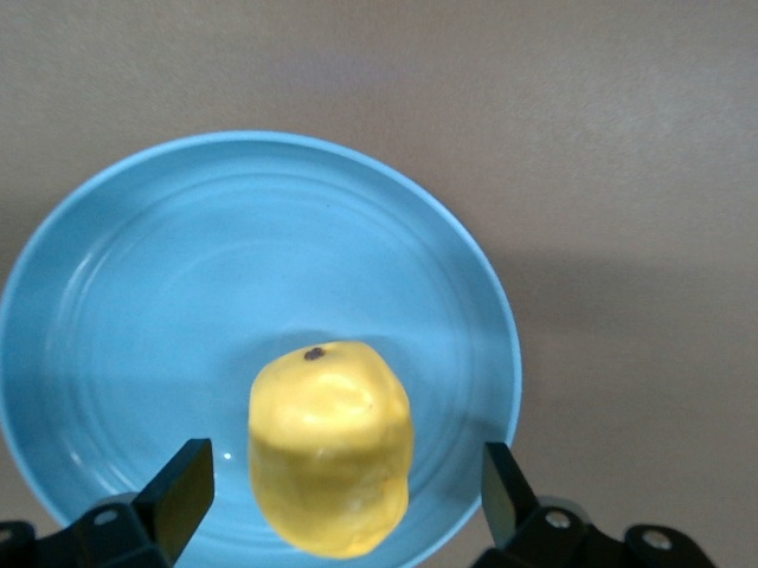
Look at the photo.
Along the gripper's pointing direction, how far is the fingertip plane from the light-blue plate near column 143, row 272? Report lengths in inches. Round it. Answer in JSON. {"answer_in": 1}
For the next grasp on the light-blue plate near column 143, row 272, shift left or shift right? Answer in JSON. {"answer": "left"}
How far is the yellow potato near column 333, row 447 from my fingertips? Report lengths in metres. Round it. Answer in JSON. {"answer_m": 0.01}
